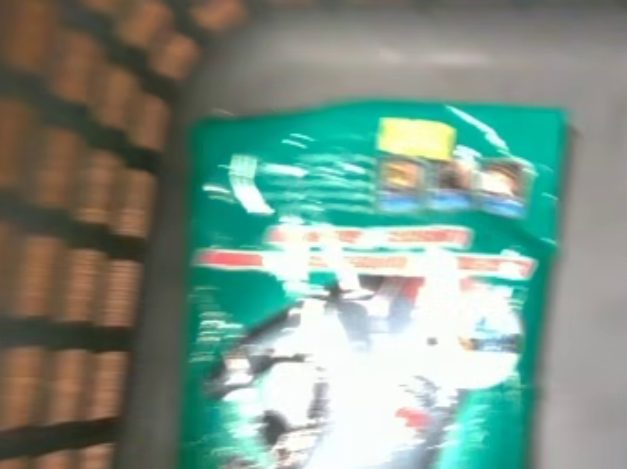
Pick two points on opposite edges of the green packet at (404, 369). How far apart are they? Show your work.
Actual size ≈ 13.0 cm
Edges: (187, 356), (534, 378)
Size in the image = √((534 − 187)² + (378 − 356)²) = 348 px
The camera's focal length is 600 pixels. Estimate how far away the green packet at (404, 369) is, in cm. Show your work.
Distance = focal length × actual size / size in the image = 600 × 13.0 / 348 = 22.4 cm
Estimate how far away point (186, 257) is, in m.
0.24
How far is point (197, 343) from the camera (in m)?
0.24
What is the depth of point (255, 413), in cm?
23.2
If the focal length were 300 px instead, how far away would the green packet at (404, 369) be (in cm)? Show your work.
Distance = focal length × actual size / size in the image = 300 × 13.0 / 348 = 11.2 cm
